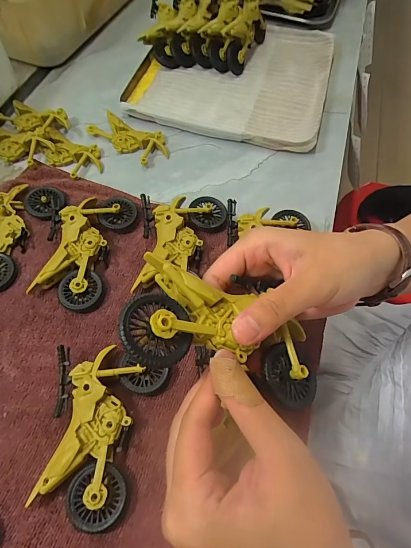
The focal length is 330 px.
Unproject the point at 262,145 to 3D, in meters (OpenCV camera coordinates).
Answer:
(0.065, -0.149, 0.383)

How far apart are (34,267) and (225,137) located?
0.825 ft

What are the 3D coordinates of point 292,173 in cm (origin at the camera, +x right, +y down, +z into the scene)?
(9.8, -11.4, 37.4)

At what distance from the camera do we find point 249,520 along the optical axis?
13.3 centimetres

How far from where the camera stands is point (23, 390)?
0.812 ft

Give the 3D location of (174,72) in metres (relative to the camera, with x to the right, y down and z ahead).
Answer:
(-0.042, -0.268, 0.440)

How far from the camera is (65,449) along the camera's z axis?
0.21 meters

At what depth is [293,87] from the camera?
17.40 inches

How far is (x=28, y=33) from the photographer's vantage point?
392 mm

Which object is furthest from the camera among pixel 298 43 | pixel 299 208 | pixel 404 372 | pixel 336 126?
pixel 298 43

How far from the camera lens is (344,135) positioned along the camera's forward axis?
1.322 ft

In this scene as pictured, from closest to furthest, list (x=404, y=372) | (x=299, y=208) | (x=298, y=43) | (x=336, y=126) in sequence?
(x=404, y=372), (x=299, y=208), (x=336, y=126), (x=298, y=43)

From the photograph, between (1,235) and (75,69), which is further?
(75,69)

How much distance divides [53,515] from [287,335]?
18.8 centimetres

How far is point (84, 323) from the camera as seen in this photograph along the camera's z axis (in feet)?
0.90

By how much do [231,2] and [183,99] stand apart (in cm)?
15.0

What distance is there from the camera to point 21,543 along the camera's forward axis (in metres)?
0.20

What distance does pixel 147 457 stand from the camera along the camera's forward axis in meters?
0.23

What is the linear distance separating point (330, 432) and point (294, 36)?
532mm

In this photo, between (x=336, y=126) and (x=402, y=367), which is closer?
(x=402, y=367)

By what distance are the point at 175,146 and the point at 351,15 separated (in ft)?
1.38

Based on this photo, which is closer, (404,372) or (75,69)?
(404,372)

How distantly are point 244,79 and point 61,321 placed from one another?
1.264 feet
